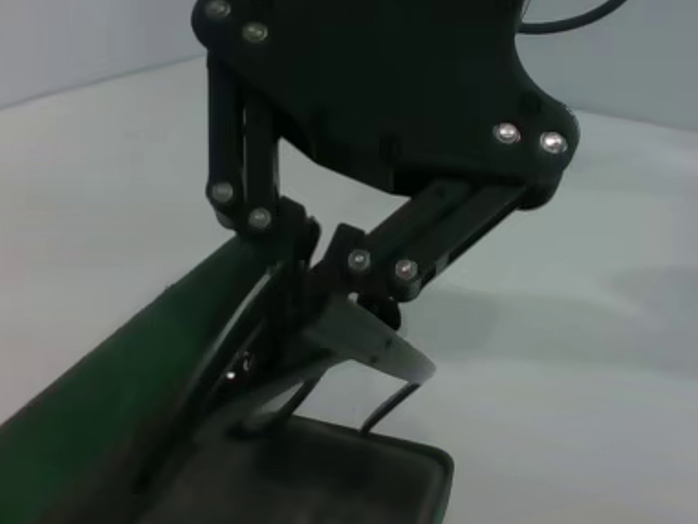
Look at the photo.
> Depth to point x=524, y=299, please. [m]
About 0.483 m from the camera.
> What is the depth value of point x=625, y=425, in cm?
38.9 cm or so.
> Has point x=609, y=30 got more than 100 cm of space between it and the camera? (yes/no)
no
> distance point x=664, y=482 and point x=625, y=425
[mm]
Roughly 35 mm.
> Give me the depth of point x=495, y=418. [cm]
The camera is 38.3 cm from point x=495, y=418.
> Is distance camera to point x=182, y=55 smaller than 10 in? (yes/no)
no
